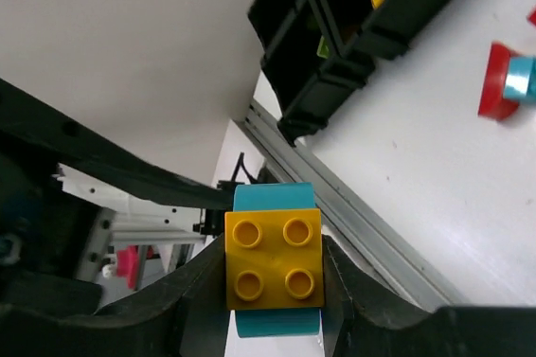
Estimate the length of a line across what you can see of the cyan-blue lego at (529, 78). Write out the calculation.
Physical size: about 3.4 cm
Endpoints: (524, 101), (534, 57)
Size in pixels = sqrt((534 - 524)^2 + (101 - 57)^2) = 45 px
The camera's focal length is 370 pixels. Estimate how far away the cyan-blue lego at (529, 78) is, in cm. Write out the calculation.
Distance from the camera = focal length * physical size / size in pixels = 370 * 3.4 / 45 = 28.0 cm
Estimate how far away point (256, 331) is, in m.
0.132
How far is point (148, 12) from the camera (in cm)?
64.8
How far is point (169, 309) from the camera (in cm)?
7.5
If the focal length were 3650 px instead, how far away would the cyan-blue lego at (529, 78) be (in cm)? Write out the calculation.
Distance from the camera = focal length * physical size / size in pixels = 3650 * 3.4 / 45 = 275.8 cm
